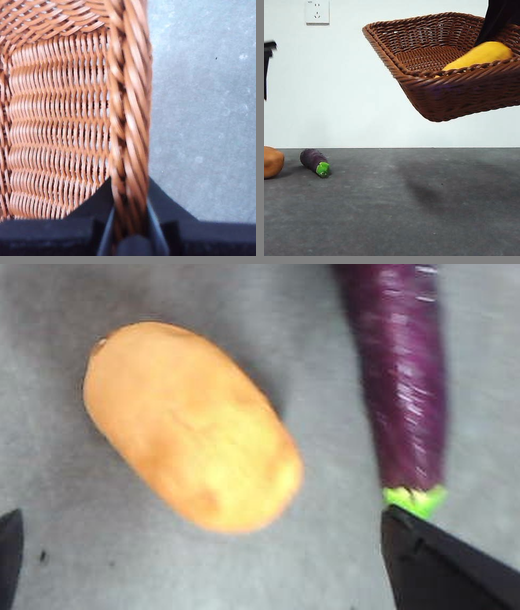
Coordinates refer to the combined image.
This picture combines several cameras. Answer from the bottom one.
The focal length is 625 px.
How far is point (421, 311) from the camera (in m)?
0.268
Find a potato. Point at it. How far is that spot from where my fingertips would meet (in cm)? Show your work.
Where the fingertips would meet: pixel (204, 528), depth ≈ 13.3 cm
Potato: pixel (192, 424), depth ≈ 21.8 cm
Forward = object depth - fingertip depth = 21.8 - 13.3 = 8.5 cm
Right of the fingertips ≈ -0.4 cm
Down from the fingertips ≈ -1.9 cm
Distance = √(forward² + right² + down²) = √(8.5² + (-0.4)² + (-1.9)²) = 8.7 cm
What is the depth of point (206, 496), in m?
0.226
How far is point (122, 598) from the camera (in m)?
0.269
